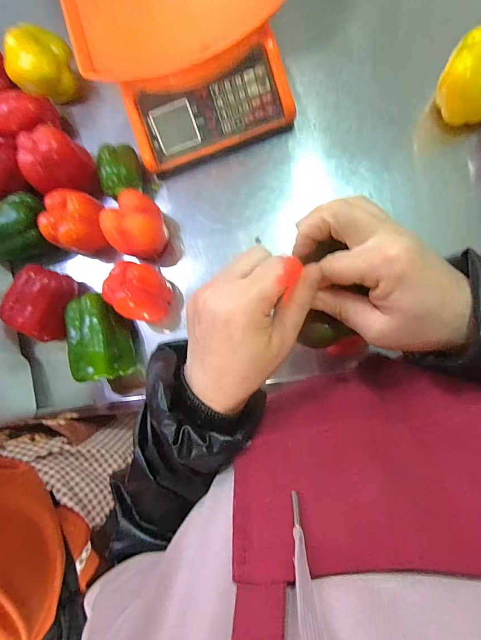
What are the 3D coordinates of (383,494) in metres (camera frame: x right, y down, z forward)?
(0.079, 0.096, 0.193)

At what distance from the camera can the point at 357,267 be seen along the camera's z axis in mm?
221

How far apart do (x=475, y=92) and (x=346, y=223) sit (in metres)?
0.392

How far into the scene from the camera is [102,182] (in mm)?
516

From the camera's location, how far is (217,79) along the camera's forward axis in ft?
1.589

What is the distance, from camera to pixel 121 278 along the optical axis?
0.489m

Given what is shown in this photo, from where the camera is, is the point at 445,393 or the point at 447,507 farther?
the point at 445,393

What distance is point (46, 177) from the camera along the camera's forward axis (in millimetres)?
498

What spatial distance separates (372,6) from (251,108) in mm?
262

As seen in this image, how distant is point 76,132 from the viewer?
2.016ft

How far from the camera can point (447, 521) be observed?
0.176 meters

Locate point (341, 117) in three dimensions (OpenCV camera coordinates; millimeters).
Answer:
(151, -302, 529)

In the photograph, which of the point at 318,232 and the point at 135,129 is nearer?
the point at 318,232

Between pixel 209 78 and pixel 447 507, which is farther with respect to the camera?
pixel 209 78

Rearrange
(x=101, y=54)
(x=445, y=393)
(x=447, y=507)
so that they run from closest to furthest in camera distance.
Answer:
(x=447, y=507), (x=445, y=393), (x=101, y=54)

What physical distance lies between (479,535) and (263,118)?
1.744 feet

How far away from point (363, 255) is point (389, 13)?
0.558 meters

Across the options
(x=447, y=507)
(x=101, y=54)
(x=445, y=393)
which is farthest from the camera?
(x=101, y=54)

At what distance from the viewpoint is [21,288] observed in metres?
0.502

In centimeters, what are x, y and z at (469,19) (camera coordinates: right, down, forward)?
(33.5, -44.0, 52.2)

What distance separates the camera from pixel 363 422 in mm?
230

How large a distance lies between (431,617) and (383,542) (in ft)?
0.111

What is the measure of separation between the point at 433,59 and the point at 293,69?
20.1 centimetres
